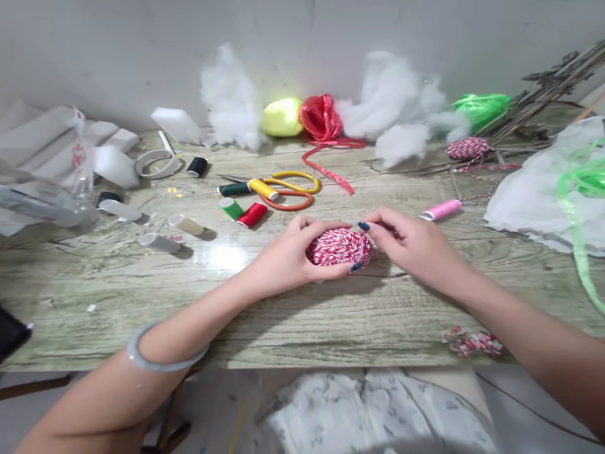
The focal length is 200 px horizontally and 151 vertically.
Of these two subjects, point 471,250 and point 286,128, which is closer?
point 471,250

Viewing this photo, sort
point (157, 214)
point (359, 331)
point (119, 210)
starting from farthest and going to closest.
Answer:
point (157, 214) → point (119, 210) → point (359, 331)

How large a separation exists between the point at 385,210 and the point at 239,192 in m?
0.253

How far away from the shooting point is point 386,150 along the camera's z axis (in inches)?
12.96

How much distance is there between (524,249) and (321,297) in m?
0.290

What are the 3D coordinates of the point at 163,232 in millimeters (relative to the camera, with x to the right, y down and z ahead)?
(-223, 11, 325)

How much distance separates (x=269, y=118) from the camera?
0.397 meters

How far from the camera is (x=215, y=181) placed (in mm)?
378

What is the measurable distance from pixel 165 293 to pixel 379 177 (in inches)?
16.08

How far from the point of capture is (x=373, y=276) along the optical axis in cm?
26.0

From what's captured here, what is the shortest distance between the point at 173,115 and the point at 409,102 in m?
0.429

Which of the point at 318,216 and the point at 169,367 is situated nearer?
the point at 169,367

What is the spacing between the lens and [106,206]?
30.0cm

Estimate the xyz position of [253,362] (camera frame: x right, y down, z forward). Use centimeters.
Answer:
(-5.4, 19.8, 22.1)

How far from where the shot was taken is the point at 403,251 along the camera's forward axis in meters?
0.185

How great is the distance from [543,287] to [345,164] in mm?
364

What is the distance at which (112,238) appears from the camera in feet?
1.080

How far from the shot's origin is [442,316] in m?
0.229

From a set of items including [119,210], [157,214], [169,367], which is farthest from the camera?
[157,214]

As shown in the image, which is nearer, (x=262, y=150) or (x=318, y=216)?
(x=318, y=216)

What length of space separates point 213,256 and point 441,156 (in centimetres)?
47.4

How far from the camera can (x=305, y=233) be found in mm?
219

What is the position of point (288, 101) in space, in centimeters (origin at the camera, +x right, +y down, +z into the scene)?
(-2.8, -32.9, 39.0)
